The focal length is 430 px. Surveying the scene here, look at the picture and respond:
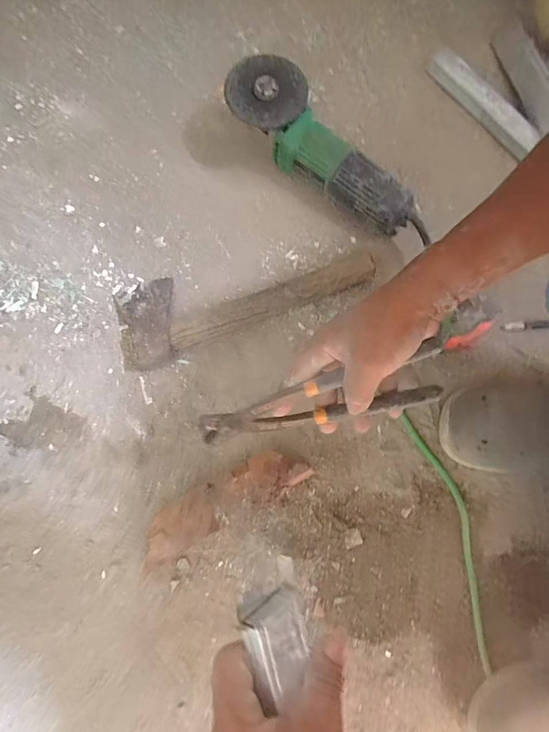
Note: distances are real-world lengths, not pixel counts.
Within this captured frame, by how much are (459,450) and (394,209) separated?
28.6 centimetres

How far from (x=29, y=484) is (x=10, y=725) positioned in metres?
0.232

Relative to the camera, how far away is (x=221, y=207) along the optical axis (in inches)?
22.40

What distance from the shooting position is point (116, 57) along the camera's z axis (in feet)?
2.047

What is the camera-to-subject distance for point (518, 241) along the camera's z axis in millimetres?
311

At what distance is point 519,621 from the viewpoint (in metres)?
0.462

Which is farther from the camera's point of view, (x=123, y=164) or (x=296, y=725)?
(x=123, y=164)

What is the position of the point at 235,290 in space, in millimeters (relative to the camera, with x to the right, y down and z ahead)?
(-49, -95, 541)

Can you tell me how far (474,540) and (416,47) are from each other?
690 mm

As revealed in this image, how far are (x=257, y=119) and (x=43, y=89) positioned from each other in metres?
0.336

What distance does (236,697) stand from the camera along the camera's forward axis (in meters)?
0.244

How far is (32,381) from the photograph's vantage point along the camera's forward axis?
19.98 inches

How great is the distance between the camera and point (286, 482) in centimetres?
44.9

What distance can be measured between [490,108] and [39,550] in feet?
2.571

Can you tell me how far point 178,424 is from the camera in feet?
1.629

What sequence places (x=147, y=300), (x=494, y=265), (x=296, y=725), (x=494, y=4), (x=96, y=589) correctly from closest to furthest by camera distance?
(x=296, y=725) < (x=494, y=265) < (x=96, y=589) < (x=147, y=300) < (x=494, y=4)

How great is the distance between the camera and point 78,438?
492mm

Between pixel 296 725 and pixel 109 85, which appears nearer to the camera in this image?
pixel 296 725

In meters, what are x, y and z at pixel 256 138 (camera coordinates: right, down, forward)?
(-0.023, -0.303, 0.573)

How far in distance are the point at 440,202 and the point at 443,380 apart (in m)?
0.243

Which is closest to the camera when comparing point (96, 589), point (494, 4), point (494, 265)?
point (494, 265)

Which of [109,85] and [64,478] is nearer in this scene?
[64,478]

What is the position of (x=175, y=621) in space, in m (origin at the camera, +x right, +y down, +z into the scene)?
(-0.104, 0.268, 0.450)
